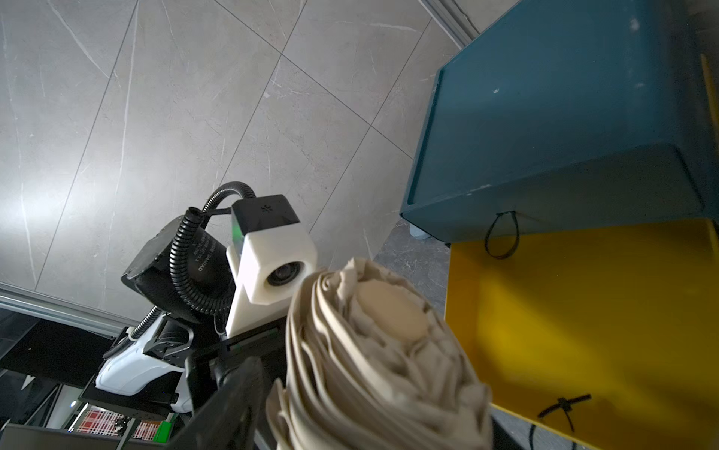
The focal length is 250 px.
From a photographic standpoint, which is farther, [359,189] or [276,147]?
[359,189]

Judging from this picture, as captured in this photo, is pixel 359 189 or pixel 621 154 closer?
pixel 621 154

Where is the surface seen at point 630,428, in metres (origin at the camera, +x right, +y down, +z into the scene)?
(0.206, 0.136, 0.183)

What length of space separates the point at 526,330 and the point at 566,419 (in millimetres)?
73

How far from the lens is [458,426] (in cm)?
6.3

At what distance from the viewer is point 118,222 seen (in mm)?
578

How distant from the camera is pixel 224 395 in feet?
0.217

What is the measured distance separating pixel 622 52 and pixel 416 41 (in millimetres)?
560

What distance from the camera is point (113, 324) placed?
634mm

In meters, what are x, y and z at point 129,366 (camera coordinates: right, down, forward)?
(-0.224, 0.136, 0.260)

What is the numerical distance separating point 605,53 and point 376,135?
52.3cm

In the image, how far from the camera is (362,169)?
2.225 ft

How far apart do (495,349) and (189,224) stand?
32.3cm

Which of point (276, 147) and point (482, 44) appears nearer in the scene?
point (482, 44)

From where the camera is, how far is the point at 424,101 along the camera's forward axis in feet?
2.159

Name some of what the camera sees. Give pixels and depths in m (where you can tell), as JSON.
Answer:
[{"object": "drawer", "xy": [584, 311], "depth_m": 0.232}, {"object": "umbrella", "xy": [381, 351]}]

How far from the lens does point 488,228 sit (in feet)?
0.765

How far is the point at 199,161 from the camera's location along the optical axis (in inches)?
22.78
